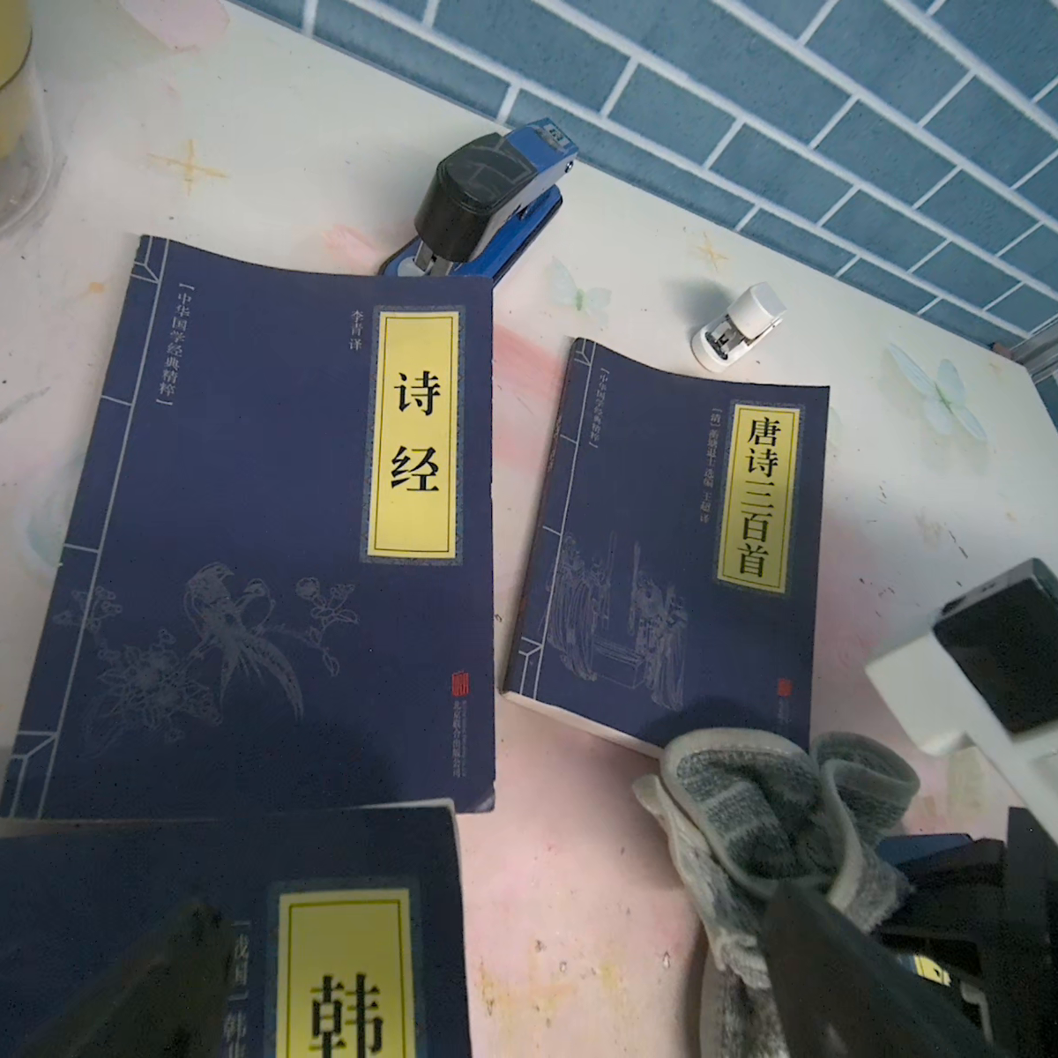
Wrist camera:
The book seen at 666,622 appears at a camera distance of 255 mm.
For the book seen at 666,622, the width is 131 mm.
From the viewpoint of this photo, the yellow label seen at 343,938 is 124 mm away.
